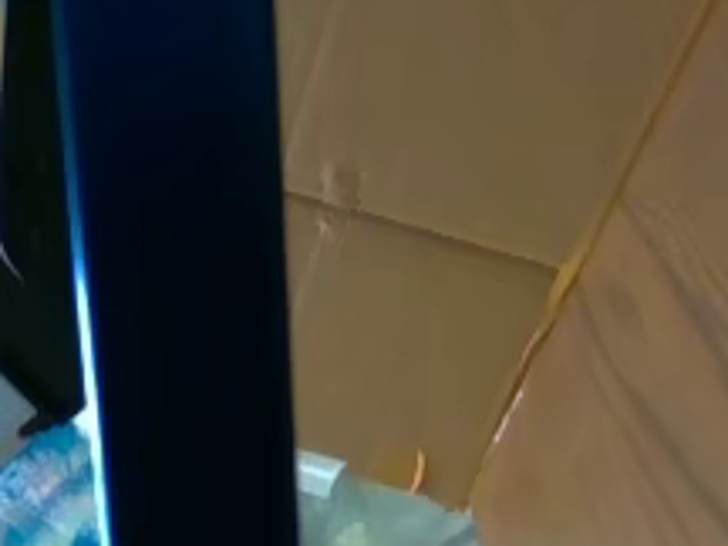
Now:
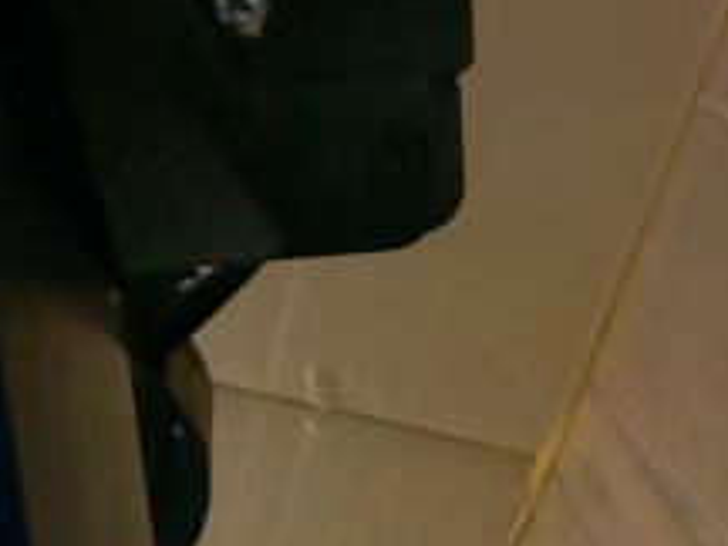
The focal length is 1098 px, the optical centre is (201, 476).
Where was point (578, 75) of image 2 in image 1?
out of view
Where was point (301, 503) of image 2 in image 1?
[310, 310]
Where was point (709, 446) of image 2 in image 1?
out of view
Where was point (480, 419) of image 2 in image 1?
[503, 229]
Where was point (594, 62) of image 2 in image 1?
out of view
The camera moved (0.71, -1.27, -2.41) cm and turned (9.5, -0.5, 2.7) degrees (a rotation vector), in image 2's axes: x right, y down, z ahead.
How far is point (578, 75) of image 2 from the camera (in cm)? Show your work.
In image 1: out of view, so can't triangulate
Depth ~ 69.5 cm
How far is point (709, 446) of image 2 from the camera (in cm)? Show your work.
In image 1: out of view, so can't triangulate
Depth ~ 57.1 cm
